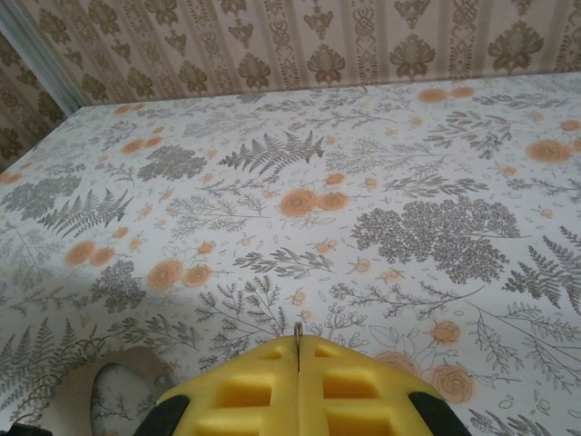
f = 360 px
How far back from the lens is point x=456, y=131? In mm, please. 447 mm
Is point x=260, y=90 or is point x=359, y=207 the farther one from the camera? point x=260, y=90
How far away does point x=511, y=94 sit from the point where this was shot? In mm, please. 472 mm
the depth at point x=451, y=28? In mm, please. 514 mm
whats closer to the camera point x=213, y=312 or point x=340, y=109 point x=213, y=312
